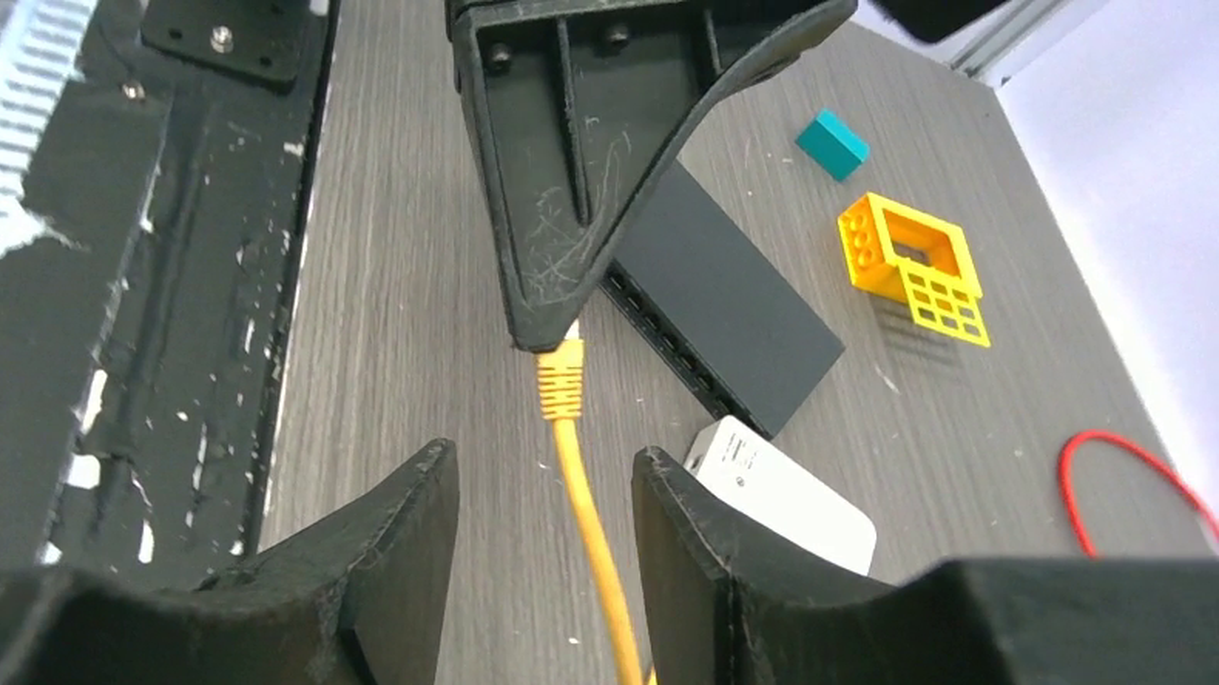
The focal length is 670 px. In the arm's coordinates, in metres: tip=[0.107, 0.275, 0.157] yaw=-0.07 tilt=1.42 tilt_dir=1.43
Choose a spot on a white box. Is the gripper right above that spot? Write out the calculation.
White box: pixel (739, 466)
Going straight down, the gripper lands at: (392, 591)
Gap right in the picture ≈ 0.154 m
Gap up in the picture ≈ 0.068 m
Picture right, in the arm's axes = (cos(yaw), sin(yaw)) = (cos(-0.07), sin(-0.07)) = (0.998, -0.070)
Picture up, in the arm's axes = (-sin(yaw), cos(yaw)) = (0.070, 0.998)
Move = gap right × picture right + gap up × picture up = 0.154 × (0.998, -0.070) + 0.068 × (0.070, 0.998) = (0.158, 0.057) m
Goal = tip + move = (0.107, 0.275) + (0.158, 0.057) = (0.265, 0.332) m
Length of the move = √(0.158² + 0.057²) = 0.168 m
Lined up (within 0.02 m)? 0.168 ≥ 0.02, so no
